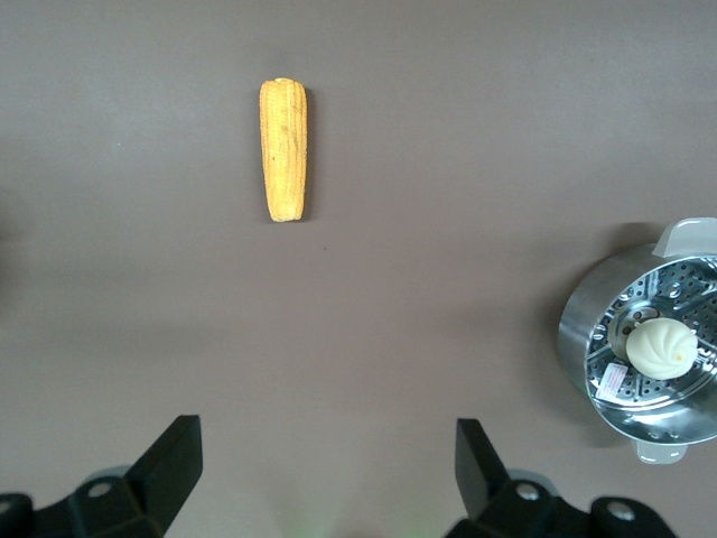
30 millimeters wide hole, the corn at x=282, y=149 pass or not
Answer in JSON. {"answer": false}
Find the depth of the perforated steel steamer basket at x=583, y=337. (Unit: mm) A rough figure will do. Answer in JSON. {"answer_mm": 505}
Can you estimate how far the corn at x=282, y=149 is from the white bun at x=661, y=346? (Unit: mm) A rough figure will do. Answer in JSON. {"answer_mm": 513}
